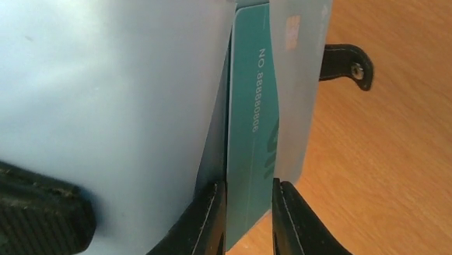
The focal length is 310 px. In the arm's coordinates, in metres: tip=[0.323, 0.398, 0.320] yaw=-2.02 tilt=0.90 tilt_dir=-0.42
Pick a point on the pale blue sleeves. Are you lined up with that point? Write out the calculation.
Pale blue sleeves: pixel (110, 76)
Going straight down, the gripper lands at: (256, 226)
Gap right in the image ≈ -0.024 m
Gap up in the image ≈ 0.015 m
Image right, in the arm's axes = (cos(yaw), sin(yaw)) = (cos(-2.02), sin(-2.02)) = (-0.434, -0.901)
Image up, in the arm's axes = (-sin(yaw), cos(yaw)) = (0.901, -0.434)
Move = gap right * image right + gap up * image up = -0.024 * (-0.434, -0.901) + 0.015 * (0.901, -0.434) = (0.024, 0.015) m
Goal = tip + move = (0.323, 0.398) + (0.024, 0.015) = (0.347, 0.413) m
Length of the move = sqrt(0.024^2 + 0.015^2) = 0.028 m
Lined up (within 0.02 m)? 0.028 >= 0.02, so no
